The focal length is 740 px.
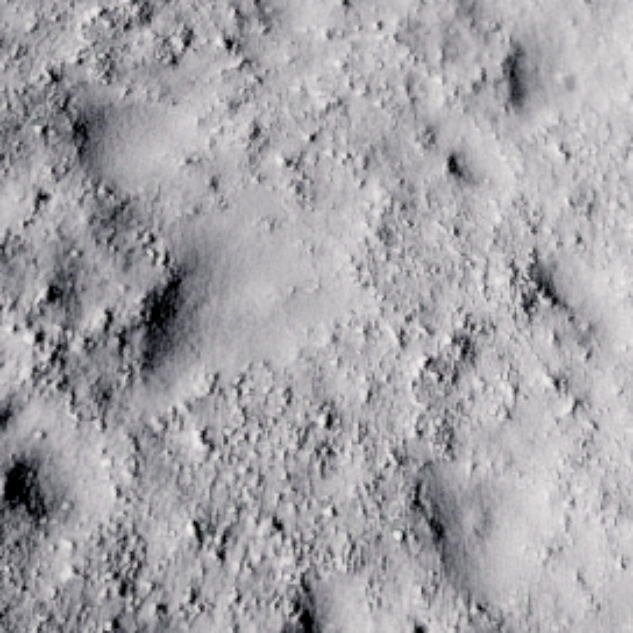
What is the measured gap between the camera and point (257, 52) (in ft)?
22.1

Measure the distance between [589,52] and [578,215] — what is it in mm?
2074

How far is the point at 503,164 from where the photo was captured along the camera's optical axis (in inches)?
262

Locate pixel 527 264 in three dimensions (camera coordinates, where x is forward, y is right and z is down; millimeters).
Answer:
(6279, 1861, -470)

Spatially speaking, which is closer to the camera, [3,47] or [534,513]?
[534,513]

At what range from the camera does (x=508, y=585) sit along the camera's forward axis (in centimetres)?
532

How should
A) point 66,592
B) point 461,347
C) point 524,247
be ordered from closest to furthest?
point 66,592 < point 461,347 < point 524,247

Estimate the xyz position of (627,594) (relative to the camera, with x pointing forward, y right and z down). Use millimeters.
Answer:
(5337, 2290, 2016)

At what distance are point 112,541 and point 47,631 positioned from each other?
1.86 feet

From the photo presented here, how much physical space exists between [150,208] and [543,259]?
328 cm

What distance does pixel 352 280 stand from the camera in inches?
238

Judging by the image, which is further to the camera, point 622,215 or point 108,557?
point 622,215

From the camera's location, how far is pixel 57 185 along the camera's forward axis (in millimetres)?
6043

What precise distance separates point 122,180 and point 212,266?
3.29 ft

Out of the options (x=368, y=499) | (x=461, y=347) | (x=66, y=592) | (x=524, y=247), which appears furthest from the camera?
(x=524, y=247)

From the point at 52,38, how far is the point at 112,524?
13.0ft

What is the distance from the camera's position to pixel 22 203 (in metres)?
5.96

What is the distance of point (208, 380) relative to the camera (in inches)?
222

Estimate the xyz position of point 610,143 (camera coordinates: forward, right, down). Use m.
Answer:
(6.85, 2.92, -1.73)

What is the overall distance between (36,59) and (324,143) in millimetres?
2395

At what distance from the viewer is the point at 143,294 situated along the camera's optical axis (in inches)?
229

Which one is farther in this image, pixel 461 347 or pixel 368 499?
pixel 461 347

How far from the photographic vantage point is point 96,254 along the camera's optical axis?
5.88 metres
